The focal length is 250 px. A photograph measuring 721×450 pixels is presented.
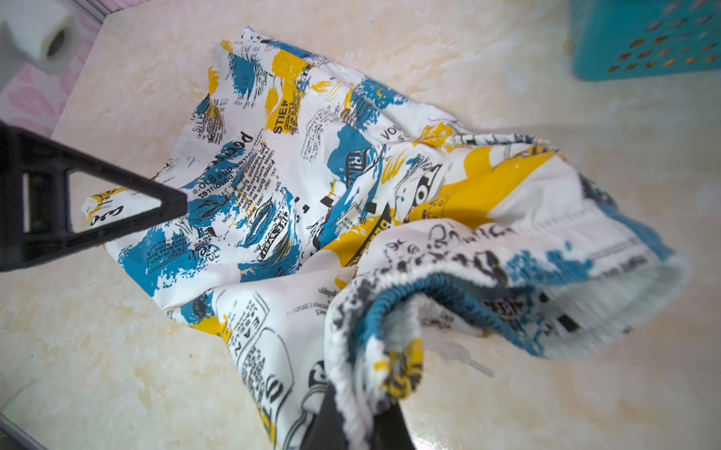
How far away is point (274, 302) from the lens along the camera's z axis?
129mm

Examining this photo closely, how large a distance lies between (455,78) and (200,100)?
1.176ft

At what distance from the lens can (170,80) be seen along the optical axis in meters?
0.418

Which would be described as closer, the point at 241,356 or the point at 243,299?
the point at 241,356

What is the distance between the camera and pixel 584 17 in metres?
0.174

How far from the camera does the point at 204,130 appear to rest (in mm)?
310

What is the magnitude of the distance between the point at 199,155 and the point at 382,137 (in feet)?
0.758

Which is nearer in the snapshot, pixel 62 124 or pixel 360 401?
pixel 360 401

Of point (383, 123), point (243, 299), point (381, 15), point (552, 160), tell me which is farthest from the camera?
point (381, 15)

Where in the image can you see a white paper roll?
[42, 27]

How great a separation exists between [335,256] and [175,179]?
0.804 feet

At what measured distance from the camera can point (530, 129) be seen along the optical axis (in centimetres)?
21.6

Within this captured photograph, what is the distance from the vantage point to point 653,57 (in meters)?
0.173

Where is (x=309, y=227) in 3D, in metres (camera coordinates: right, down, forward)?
(-0.042, 0.004, 0.218)

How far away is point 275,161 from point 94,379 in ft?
1.104

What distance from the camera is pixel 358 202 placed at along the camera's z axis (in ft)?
0.648

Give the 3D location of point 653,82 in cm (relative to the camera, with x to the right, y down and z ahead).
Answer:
(22.9, -10.3, 19.5)

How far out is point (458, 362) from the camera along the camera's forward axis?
190 mm
